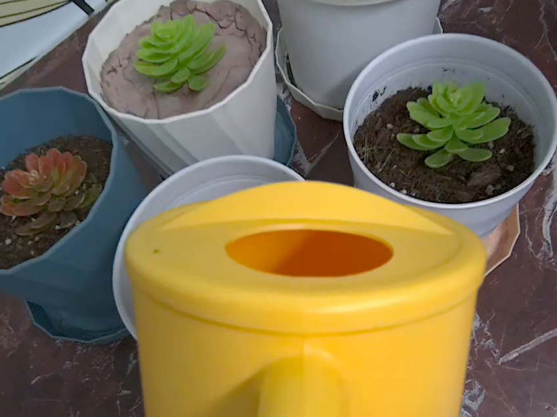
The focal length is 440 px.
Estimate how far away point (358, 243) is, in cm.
12.4
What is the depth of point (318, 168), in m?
0.41
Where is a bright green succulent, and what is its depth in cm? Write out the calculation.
Pixel: (175, 57)
Edge pixels: (158, 90), (196, 23)
Apparent size = √((196 − 158)² + (90 − 23)²) = 77 px
True size ≈ 5.3 cm
Depth = focal length × true size / apparent size = 440 × 5.3 / 77 = 30.3 cm
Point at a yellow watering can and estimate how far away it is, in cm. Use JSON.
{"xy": [306, 291], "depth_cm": 8.2}
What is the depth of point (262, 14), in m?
0.32
